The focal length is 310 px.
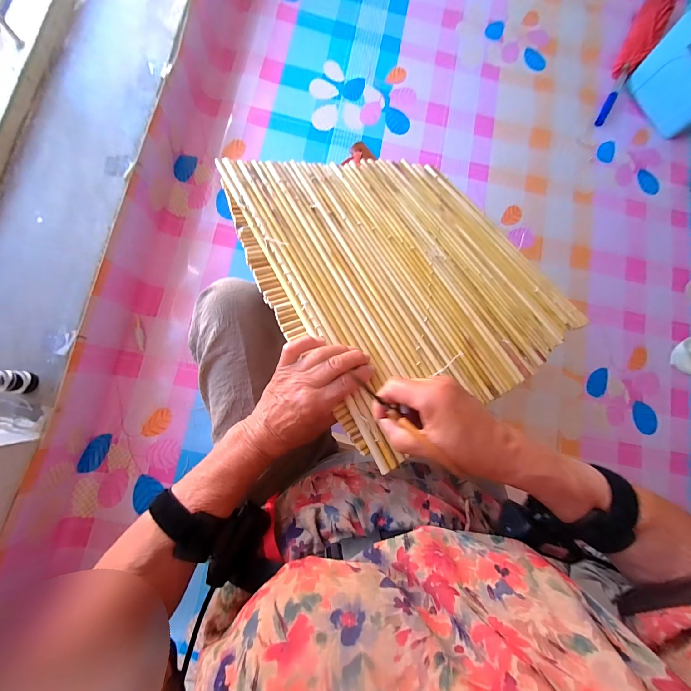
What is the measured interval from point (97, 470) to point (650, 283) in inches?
58.40

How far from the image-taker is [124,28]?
2.127 feet

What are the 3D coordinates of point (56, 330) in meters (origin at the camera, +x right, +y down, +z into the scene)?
(-0.532, -0.027, 0.562)

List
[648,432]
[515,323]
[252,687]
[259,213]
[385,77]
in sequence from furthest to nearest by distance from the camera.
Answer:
1. [385,77]
2. [648,432]
3. [515,323]
4. [259,213]
5. [252,687]

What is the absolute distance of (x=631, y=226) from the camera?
869 millimetres

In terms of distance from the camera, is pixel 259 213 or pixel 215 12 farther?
pixel 215 12

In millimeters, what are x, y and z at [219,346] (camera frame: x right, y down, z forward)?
(-141, 1, 343)

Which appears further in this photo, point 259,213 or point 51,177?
point 51,177

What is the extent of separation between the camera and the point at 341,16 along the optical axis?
34.22 inches

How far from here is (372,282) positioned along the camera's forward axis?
397 millimetres

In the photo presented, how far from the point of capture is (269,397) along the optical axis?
0.310m

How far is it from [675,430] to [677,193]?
668mm

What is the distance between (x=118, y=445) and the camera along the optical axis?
690mm

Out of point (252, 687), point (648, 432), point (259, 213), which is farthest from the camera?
point (648, 432)

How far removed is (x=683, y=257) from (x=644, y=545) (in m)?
1.037

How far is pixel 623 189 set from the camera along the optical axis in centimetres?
88.6

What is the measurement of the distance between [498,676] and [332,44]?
1.236 m

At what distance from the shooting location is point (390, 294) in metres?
0.398

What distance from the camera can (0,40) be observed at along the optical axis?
560 millimetres

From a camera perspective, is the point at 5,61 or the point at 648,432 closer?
the point at 5,61

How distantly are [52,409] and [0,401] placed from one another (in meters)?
0.087

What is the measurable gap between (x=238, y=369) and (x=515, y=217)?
2.883ft

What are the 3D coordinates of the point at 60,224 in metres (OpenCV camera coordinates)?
(-0.548, -0.233, 0.588)
